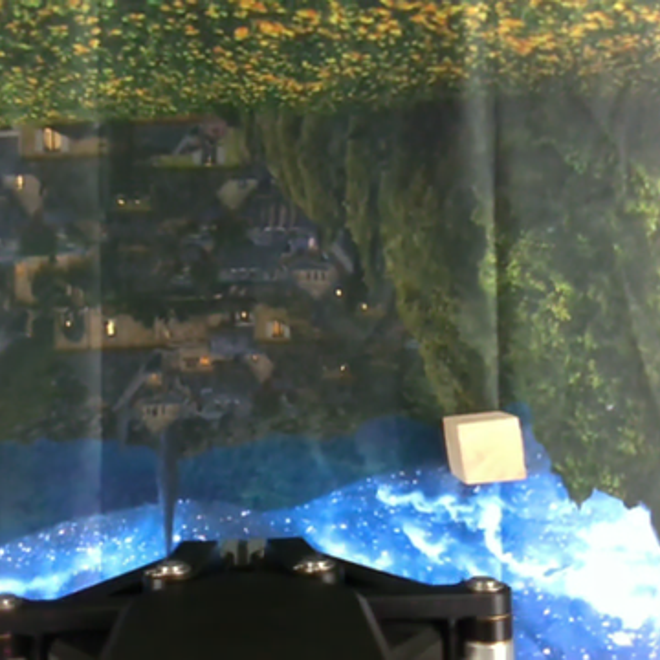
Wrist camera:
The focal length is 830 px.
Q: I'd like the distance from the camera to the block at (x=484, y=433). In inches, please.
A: 15.6 in from the camera.
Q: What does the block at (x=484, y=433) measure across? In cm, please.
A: I'd estimate 3.4 cm.
